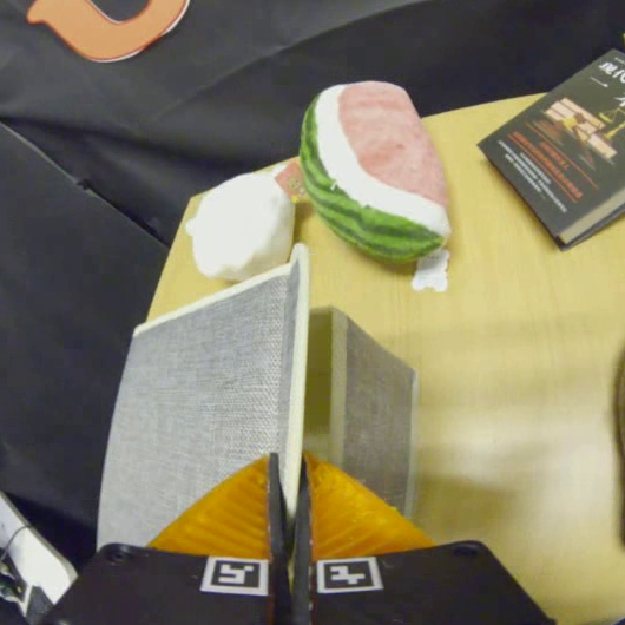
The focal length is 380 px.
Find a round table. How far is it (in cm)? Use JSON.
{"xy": [538, 330], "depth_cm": 29.5}
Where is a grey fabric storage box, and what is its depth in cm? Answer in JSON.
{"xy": [374, 402], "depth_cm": 23.5}
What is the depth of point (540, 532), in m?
0.194
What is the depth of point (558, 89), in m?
0.307
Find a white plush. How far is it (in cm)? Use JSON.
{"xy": [242, 228], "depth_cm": 44.6}
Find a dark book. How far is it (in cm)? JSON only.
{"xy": [596, 144], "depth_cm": 26.6}
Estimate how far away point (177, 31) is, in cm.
49.3
